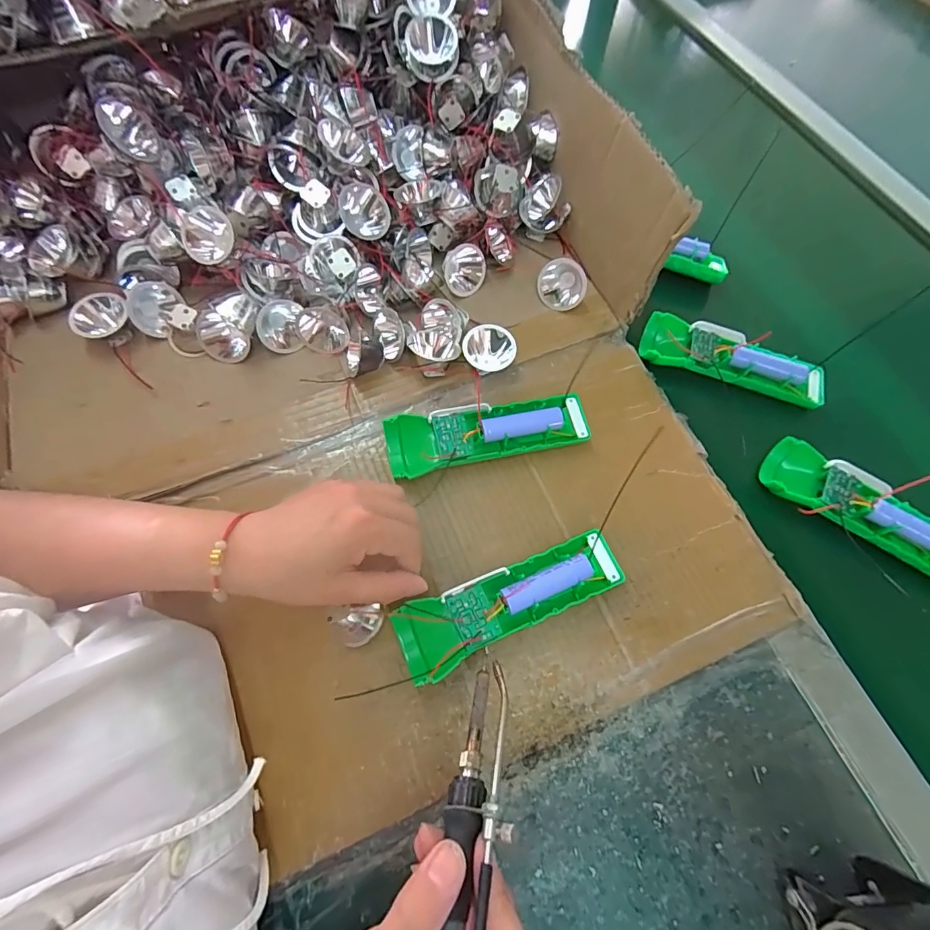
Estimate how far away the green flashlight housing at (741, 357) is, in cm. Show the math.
Opposite edges: (642, 332), (824, 385)
Real span ≈ 17.5 cm
Span in the image = √((824 − 642)² + (385 − 332)²) = 190 px
Focal length ≈ 460 px
Depth = focal length × real span ÷ span in the image = 460 × 17.5 ÷ 190 = 42.4 cm
